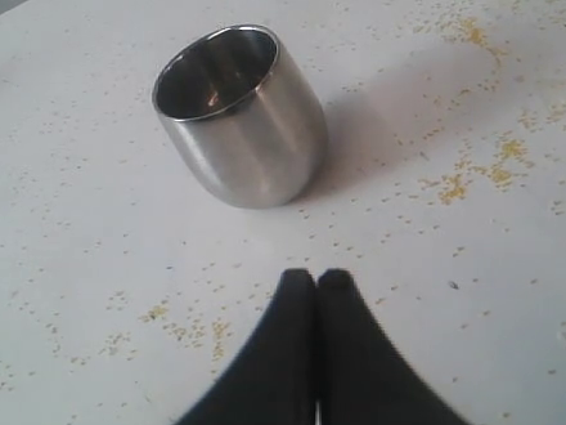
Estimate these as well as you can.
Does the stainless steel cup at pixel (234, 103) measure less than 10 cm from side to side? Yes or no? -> Yes.
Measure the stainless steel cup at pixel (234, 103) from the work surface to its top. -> ~7.6 cm.
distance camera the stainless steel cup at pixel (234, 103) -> ~27.6 cm.
